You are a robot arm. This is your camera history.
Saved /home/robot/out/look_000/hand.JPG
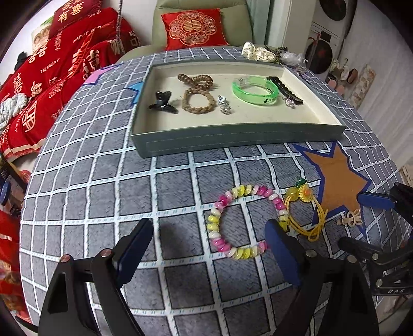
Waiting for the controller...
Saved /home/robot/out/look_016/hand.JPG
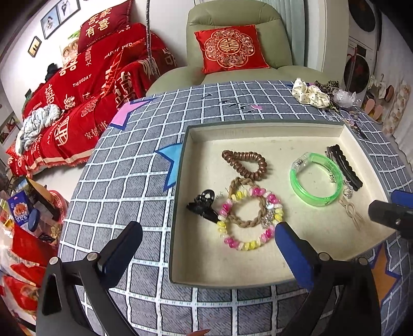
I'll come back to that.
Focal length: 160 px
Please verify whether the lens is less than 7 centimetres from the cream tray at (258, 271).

no

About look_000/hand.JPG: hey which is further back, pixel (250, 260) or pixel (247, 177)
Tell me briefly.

pixel (247, 177)

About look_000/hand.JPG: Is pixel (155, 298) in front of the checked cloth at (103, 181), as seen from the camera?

yes

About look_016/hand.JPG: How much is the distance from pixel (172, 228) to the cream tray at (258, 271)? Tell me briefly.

About 9.5 centimetres apart.

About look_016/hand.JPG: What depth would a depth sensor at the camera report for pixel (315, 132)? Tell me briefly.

Roughly 22.6 centimetres.

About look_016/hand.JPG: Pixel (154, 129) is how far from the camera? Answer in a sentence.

Pixel (154, 129) sits about 30.3 centimetres away.

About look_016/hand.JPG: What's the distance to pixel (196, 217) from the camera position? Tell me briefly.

Roughly 17.6 centimetres.

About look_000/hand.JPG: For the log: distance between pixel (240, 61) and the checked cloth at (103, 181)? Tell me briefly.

Just about 31.9 centimetres.

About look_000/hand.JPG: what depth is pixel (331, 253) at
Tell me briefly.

Somewhere near 11.0 centimetres.

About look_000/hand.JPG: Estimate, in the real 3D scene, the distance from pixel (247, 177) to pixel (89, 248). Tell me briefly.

17.0 centimetres or so.

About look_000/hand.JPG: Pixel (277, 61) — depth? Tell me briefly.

Depth: 34.3 centimetres.

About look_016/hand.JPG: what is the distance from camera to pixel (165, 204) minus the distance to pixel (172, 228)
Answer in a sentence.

Pixel (165, 204) is 5.7 centimetres farther back.

